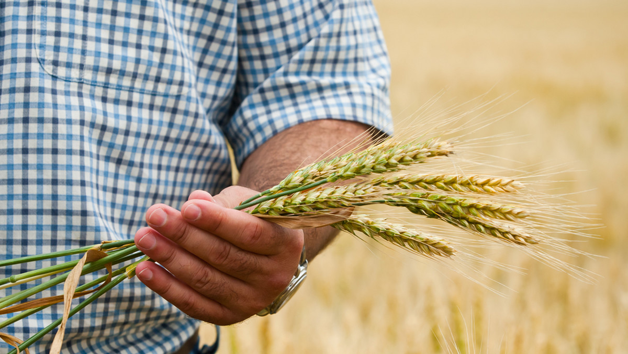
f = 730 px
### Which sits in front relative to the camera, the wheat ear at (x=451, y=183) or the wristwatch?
The wheat ear

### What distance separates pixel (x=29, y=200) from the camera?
Around 21.4 inches

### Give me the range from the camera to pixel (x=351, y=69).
Around 26.2 inches

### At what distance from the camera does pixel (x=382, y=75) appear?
Around 26.6 inches

